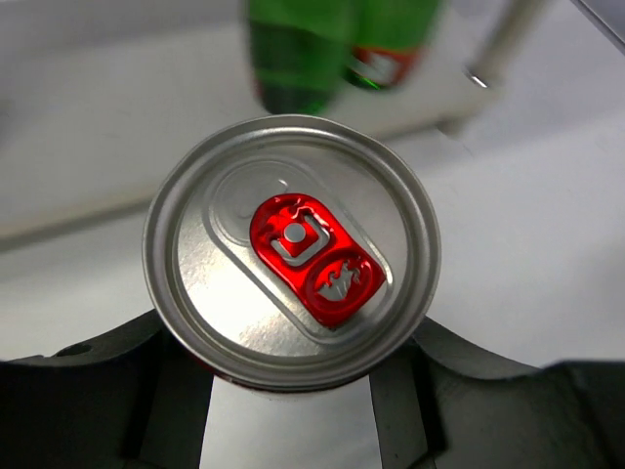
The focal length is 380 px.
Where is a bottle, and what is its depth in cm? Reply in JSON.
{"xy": [300, 38], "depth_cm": 20.7}
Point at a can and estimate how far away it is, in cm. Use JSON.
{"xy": [291, 239], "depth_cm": 7.5}
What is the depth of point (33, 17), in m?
0.285
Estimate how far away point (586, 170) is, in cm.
36.4
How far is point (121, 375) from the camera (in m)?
0.066
